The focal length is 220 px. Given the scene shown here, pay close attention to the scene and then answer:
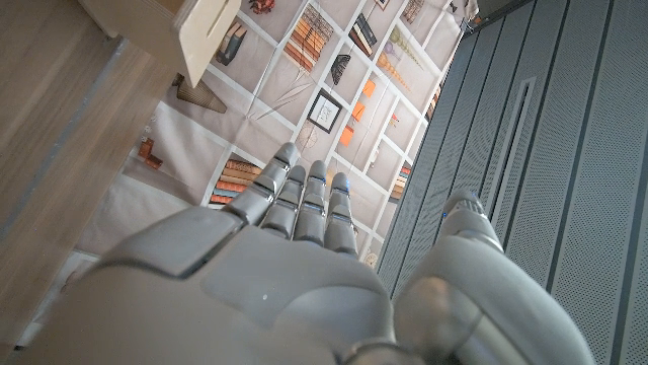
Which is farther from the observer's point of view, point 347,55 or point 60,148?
point 347,55

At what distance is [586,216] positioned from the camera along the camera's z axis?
100.6 centimetres

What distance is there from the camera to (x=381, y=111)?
34.96 inches

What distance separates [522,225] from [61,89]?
165.5 cm

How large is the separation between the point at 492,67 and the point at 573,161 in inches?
38.59

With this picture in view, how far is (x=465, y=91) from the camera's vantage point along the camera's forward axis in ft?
6.167

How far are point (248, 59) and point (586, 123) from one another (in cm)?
159.8

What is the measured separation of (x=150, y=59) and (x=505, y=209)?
1635 millimetres

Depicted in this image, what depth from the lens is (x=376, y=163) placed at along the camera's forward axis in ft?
2.951

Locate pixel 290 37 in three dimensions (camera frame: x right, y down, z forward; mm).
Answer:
(-120, -445, 708)

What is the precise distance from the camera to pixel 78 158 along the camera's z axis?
1.192 ft

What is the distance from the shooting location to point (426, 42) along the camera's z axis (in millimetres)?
968

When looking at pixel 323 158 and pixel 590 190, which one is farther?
pixel 590 190

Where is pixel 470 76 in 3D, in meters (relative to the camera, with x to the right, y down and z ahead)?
(1.199, -0.885, 1.895)

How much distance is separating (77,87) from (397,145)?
0.895 meters

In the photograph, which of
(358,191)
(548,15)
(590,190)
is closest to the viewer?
(358,191)

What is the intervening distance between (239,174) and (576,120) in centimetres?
165.7

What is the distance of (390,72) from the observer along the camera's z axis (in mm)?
892

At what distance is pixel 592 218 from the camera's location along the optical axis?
989 millimetres

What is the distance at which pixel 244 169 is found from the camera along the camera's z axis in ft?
2.219

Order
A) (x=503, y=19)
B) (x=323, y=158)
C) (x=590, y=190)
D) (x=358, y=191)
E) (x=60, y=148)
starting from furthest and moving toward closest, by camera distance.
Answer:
(x=503, y=19) → (x=590, y=190) → (x=358, y=191) → (x=323, y=158) → (x=60, y=148)

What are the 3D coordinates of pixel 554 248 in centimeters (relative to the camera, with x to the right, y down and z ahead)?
(106.1, 25.4, 105.4)

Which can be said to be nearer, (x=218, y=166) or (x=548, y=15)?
(x=218, y=166)
